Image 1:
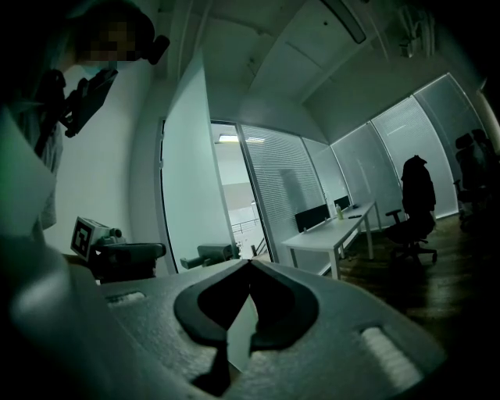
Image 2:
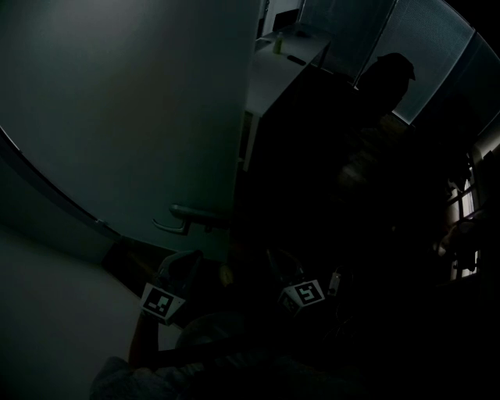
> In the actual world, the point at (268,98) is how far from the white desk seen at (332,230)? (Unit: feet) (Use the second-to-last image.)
8.1 feet
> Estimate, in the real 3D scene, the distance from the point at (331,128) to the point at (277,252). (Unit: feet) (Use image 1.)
9.8 feet
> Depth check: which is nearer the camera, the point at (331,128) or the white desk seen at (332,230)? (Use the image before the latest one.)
the white desk seen at (332,230)
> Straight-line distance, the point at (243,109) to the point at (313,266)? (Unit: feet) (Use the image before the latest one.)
7.8 feet
